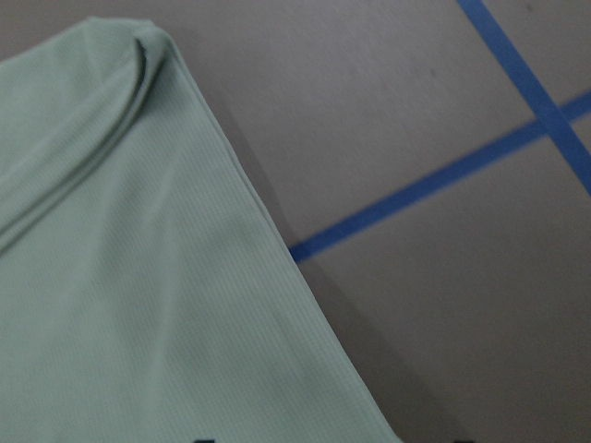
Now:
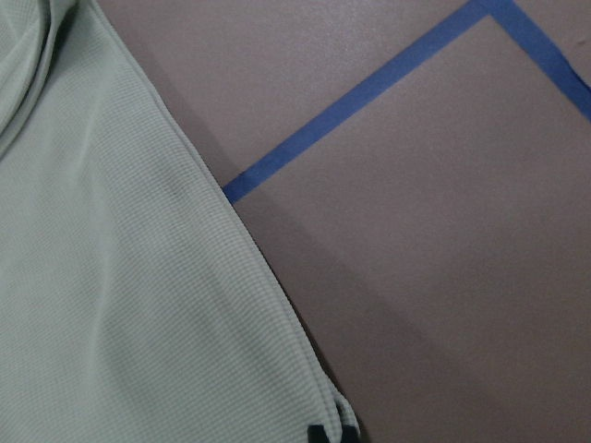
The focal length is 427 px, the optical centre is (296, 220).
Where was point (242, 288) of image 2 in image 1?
[300, 347]
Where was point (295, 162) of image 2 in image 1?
[358, 238]
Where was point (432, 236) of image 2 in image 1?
[476, 325]
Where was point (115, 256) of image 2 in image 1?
[183, 298]
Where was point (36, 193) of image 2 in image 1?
[108, 225]
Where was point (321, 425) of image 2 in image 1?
out of view
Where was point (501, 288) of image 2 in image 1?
[532, 380]
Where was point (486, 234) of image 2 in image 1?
[524, 331]
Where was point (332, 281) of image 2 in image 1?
[382, 351]
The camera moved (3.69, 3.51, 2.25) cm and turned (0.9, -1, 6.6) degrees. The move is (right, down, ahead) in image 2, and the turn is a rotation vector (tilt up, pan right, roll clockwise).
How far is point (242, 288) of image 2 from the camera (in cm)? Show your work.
In image 1: (300, 347)
Lens distortion: small
With the camera's turn undone = (300, 347) rotated by (-0.9, 1, -6.6) degrees = (323, 353)
Parallax in x = 323 − 242 = 81 px
Pixels from centre = 323 − 296 = 27 px
Depth = (focal length × move right − pixels from centre × move ahead) ÷ parallax = (427 × 3.69 − 27 × 2.25) ÷ 81 = (1575.63 − 60.75) ÷ 81 = 1514.88 ÷ 81 = 18.7 cm
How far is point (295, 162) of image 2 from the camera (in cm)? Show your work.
In image 1: (358, 238)
Lens distortion: small
With the camera's turn undone = (358, 238) rotated by (-0.9, 1, -6.6) degrees = (368, 237)
Parallax in y = 237 − 162 = 75 px
Pixels from centre = 237 − 220 = 17 px
Depth = (focal length × move down − pixels from centre × move ahead) ÷ parallax = (427 × 3.51 − 17 × 2.25) ÷ 75 = (1498.77 − 38.25) ÷ 75 = 1460.52 ÷ 75 = 19.5 cm
